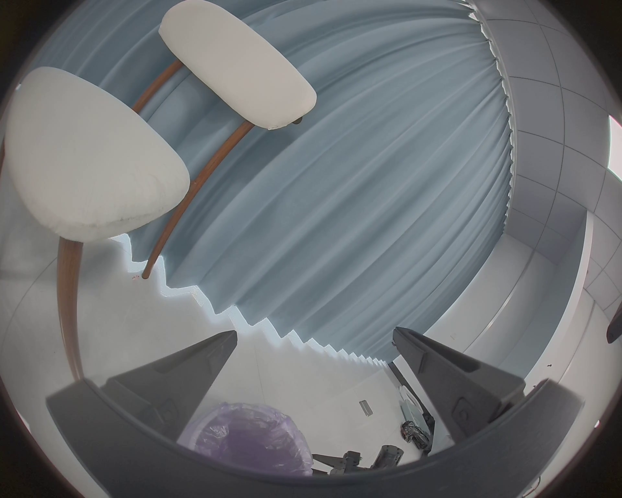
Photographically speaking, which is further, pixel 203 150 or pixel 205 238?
pixel 205 238

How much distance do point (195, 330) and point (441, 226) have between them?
1.342 m

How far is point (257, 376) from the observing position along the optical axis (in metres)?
0.541

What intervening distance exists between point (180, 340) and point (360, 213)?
30.66 inches

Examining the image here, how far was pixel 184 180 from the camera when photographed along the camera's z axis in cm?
24.3

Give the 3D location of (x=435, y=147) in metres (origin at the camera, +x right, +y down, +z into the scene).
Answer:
(0.579, -0.471, 0.589)

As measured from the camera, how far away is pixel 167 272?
0.472 meters

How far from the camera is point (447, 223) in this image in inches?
34.91

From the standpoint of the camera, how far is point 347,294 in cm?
88.8

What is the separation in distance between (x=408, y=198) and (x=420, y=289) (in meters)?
0.785

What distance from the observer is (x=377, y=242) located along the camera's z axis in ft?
2.463

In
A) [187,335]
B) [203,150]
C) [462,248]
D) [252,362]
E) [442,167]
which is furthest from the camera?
[462,248]

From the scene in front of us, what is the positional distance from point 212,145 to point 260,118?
0.162 m

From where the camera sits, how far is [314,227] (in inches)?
26.22

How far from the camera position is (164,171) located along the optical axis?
17.8 centimetres

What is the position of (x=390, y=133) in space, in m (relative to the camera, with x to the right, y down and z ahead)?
(0.295, -0.429, 0.511)

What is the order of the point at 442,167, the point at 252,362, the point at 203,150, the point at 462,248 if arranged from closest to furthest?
the point at 203,150 → the point at 252,362 → the point at 442,167 → the point at 462,248

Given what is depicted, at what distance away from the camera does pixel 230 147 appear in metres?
0.360

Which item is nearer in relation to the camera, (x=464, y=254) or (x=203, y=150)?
(x=203, y=150)

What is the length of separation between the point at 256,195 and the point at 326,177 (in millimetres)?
240

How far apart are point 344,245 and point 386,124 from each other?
0.503 metres

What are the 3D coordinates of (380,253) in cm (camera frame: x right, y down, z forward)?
(32.3, 1.7, 74.9)
